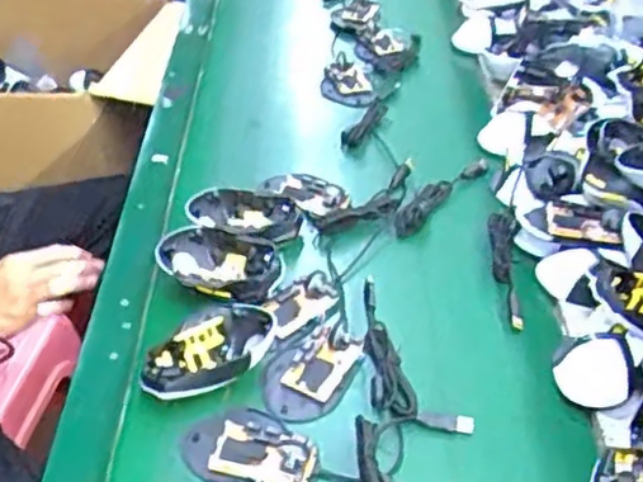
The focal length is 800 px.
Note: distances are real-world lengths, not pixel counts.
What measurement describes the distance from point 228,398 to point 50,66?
1.032m

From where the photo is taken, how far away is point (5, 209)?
44.21 inches

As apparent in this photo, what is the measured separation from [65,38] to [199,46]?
1.231ft

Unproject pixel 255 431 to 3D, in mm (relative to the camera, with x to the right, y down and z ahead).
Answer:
(-53, 154, 654)

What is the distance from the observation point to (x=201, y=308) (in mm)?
749

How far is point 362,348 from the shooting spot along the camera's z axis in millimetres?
728

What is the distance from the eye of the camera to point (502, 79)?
108.6cm

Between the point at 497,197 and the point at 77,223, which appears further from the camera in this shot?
the point at 77,223

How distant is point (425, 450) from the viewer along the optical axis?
0.661 meters

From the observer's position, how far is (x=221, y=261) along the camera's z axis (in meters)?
0.798

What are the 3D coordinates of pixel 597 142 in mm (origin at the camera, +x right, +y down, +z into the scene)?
(297, -105, 853)

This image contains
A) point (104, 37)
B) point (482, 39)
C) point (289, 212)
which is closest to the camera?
point (289, 212)

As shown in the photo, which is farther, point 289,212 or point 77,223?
point 77,223

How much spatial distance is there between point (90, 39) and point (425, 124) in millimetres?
738

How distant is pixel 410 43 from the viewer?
1.149 m

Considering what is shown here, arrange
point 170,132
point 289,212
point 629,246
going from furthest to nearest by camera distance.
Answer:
point 170,132, point 289,212, point 629,246

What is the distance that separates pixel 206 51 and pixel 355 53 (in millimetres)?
243

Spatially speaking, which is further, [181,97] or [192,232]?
[181,97]

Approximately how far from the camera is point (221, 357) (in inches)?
28.23

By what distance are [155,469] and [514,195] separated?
475 mm

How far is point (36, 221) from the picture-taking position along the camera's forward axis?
1.123 metres

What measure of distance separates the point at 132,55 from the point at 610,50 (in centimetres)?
81.0

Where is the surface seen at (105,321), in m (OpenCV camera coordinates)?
(-0.206, 0.077, 0.778)
